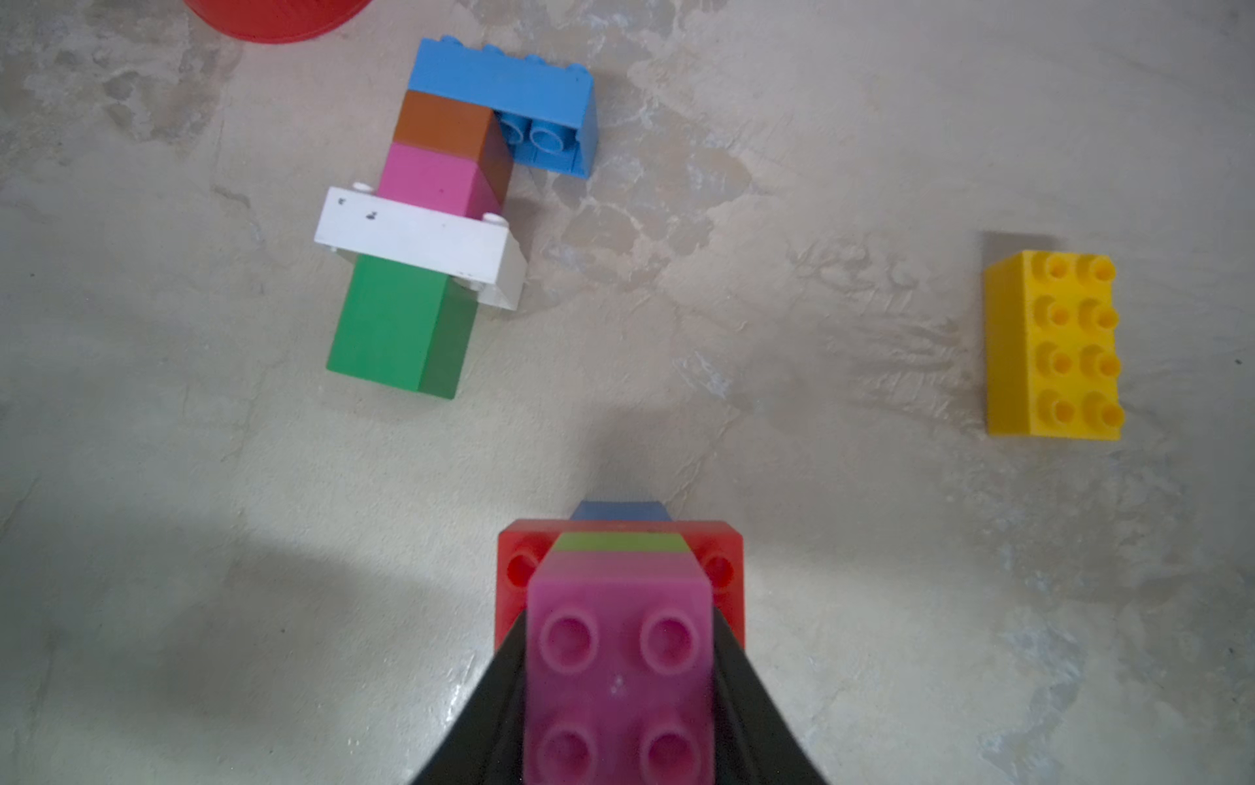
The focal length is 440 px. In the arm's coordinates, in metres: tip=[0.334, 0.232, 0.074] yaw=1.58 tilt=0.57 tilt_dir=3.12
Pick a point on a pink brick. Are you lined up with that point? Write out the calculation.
Pink brick: pixel (621, 625)
Going straight down, the gripper lands at: (622, 640)
Gap right in the picture ≈ -0.001 m
Gap up in the picture ≈ 0.013 m
Picture right, in the arm's axes = (cos(yaw), sin(yaw)) = (cos(1.58), sin(1.58)) = (-0.009, 1.000)
Picture up, in the arm's axes = (-sin(yaw), cos(yaw)) = (-1.000, -0.009)
Move = gap right * picture right + gap up * picture up = -0.001 * (-0.009, 1.000) + 0.013 * (-1.000, -0.009) = (-0.013, -0.001) m
Target = tip + move = (0.334, 0.232) + (-0.013, -0.001) = (0.321, 0.231) m
Distance to move = sqrt((-0.013)^2 + (-0.001)^2) = 0.013 m
Lined up (within 0.02 m)? 0.013 < 0.02, so yes
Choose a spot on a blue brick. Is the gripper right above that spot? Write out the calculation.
Blue brick: pixel (533, 91)
Going straight down, the gripper lands at: (622, 640)
Gap right in the picture ≈ -0.032 m
Gap up in the picture ≈ 0.154 m
Picture right, in the arm's axes = (cos(yaw), sin(yaw)) = (cos(1.58), sin(1.58)) = (-0.009, 1.000)
Picture up, in the arm's axes = (-sin(yaw), cos(yaw)) = (-1.000, -0.009)
Move = gap right * picture right + gap up * picture up = -0.032 * (-0.009, 1.000) + 0.154 * (-1.000, -0.009) = (-0.154, -0.033) m
Target = tip + move = (0.334, 0.232) + (-0.154, -0.033) = (0.180, 0.199) m
Distance to move = sqrt((-0.154)^2 + (-0.033)^2) = 0.157 m
Lined up (within 0.02 m)? 0.157 >= 0.02, so no
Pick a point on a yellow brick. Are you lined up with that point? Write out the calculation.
Yellow brick: pixel (1052, 364)
Going straight down, the gripper lands at: (622, 640)
Gap right in the picture ≈ 0.154 m
Gap up in the picture ≈ 0.066 m
Picture right, in the arm's axes = (cos(yaw), sin(yaw)) = (cos(1.58), sin(1.58)) = (-0.009, 1.000)
Picture up, in the arm's axes = (-sin(yaw), cos(yaw)) = (-1.000, -0.009)
Move = gap right * picture right + gap up * picture up = 0.154 * (-0.009, 1.000) + 0.066 * (-1.000, -0.009) = (-0.067, 0.153) m
Target = tip + move = (0.334, 0.232) + (-0.067, 0.153) = (0.267, 0.385) m
Distance to move = sqrt((-0.067)^2 + 0.153^2) = 0.167 m
Lined up (within 0.02 m)? 0.167 >= 0.02, so no
